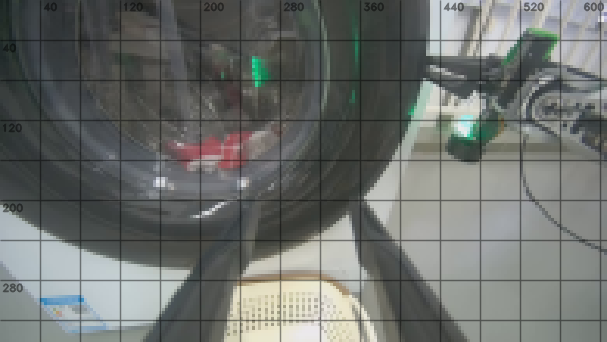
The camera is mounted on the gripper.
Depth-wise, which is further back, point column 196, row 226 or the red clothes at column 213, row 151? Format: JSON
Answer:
{"answer": "red clothes at column 213, row 151"}
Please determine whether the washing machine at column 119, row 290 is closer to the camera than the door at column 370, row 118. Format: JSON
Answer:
{"answer": false}
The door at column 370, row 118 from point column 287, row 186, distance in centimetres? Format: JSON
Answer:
{"answer_cm": 13.8}
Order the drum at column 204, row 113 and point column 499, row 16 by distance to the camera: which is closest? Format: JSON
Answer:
{"answer": "drum at column 204, row 113"}
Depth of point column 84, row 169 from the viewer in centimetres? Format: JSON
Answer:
{"answer_cm": 25.1}
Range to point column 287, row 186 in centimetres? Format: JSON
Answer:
{"answer_cm": 31.1}
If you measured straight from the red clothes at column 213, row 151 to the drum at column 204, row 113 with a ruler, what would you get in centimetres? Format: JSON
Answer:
{"answer_cm": 6.0}
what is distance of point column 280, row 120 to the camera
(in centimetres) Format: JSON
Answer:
{"answer_cm": 33.2}
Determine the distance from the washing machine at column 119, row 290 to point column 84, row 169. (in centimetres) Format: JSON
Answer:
{"answer_cm": 22.6}
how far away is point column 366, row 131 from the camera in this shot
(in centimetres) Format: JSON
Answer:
{"answer_cm": 26.5}
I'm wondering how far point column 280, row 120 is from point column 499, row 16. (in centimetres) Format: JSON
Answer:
{"answer_cm": 141.8}
